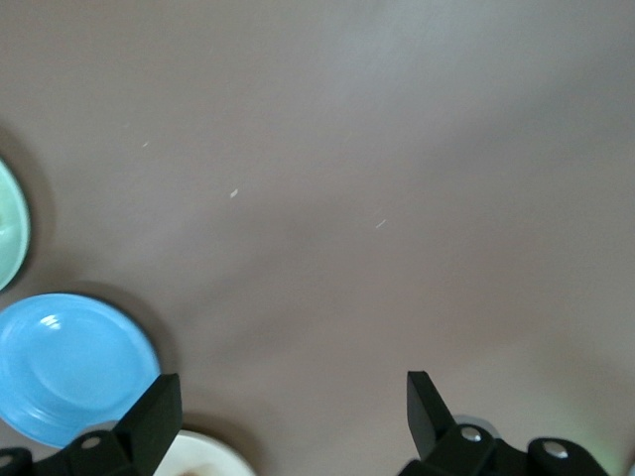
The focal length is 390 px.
Question: Tell me the distance from the viewpoint to the pink-beige plate at (202, 458). Use centimeters. Spell it out.
Answer: Forty-eight centimetres.

Question: Tell me the distance from the viewpoint to the spot at (211, 430). Use centimeters. Spell it out.
Answer: Forty-eight centimetres.

Question: Tell me the distance from the viewpoint to the blue plate at (69, 362). Use centimeters. Spell it out.
Answer: Forty-four centimetres.

Question: Tell me the distance from the viewpoint to the green plate at (9, 223). Use centimeters. Spell it out.
Answer: Forty centimetres.

